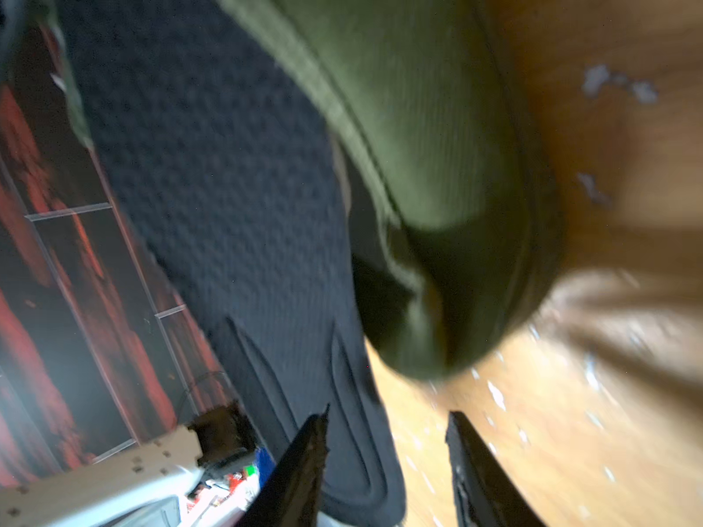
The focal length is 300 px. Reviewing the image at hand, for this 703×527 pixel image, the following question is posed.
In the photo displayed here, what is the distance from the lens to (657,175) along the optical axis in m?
0.062

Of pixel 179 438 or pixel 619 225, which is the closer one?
pixel 619 225

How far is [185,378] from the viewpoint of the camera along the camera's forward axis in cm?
79.3

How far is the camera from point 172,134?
7.1cm

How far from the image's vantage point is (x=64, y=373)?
0.653 m

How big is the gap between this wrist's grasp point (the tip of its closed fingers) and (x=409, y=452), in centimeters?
13.2

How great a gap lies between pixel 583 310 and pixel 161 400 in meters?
0.928

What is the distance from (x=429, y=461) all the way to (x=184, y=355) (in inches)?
29.76

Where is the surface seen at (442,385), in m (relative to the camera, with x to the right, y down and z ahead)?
(0.047, 0.059, 0.149)

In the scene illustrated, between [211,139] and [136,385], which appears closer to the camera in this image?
[211,139]

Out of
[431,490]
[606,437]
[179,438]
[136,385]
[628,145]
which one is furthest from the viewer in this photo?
[136,385]

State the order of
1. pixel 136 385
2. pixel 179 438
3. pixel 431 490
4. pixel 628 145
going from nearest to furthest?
pixel 628 145 → pixel 431 490 → pixel 179 438 → pixel 136 385

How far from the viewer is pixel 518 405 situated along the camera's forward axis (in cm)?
11.2

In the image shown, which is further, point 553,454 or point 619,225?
point 553,454

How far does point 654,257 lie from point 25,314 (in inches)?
33.97

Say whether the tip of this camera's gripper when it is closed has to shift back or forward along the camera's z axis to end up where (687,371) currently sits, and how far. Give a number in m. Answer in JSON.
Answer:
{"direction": "back", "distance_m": 0.029}

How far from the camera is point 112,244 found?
0.635 metres

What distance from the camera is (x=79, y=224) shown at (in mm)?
597

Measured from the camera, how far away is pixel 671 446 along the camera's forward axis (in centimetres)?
7.4

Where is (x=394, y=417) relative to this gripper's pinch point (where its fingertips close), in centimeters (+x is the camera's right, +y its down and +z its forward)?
(2.2, 5.0, 10.9)

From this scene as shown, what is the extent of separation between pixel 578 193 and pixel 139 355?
870mm

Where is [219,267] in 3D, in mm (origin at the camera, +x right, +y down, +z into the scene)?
(-37, 1, 87)

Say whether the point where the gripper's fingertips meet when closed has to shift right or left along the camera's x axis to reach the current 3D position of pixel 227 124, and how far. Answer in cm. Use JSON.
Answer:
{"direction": "left", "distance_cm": 3.5}

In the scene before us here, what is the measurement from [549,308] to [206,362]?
87.0 centimetres

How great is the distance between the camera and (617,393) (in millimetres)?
81

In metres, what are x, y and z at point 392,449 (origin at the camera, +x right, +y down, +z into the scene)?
(0.018, 0.072, 0.122)
